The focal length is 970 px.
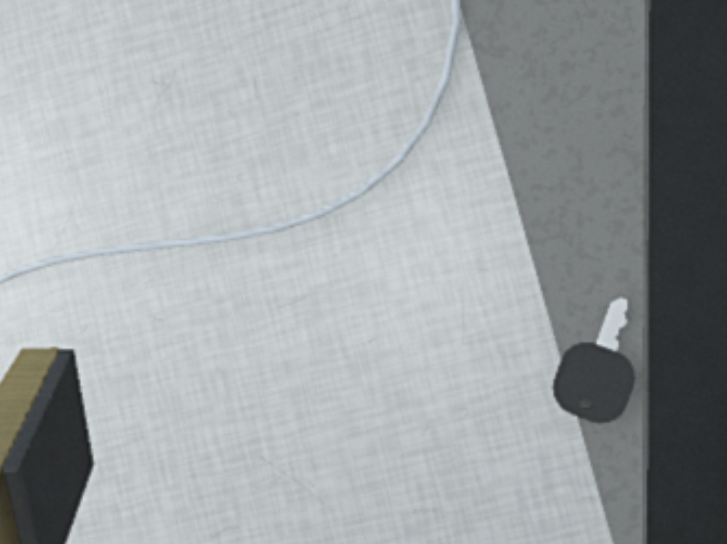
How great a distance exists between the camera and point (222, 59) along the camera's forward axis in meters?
0.386

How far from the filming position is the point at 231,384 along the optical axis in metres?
0.382

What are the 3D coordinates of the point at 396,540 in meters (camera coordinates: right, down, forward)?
(0.012, 0.102, 0.369)

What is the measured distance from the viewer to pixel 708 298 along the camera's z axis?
1172 millimetres

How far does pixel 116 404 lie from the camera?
1.282 feet

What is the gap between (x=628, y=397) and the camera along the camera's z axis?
0.351 m

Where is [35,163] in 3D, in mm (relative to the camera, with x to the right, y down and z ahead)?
(-135, -45, 400)

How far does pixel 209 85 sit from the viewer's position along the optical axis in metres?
0.386

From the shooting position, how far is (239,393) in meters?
0.381

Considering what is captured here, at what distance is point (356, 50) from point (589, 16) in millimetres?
89

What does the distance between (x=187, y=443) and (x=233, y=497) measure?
0.028 meters

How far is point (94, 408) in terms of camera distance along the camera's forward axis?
393 millimetres
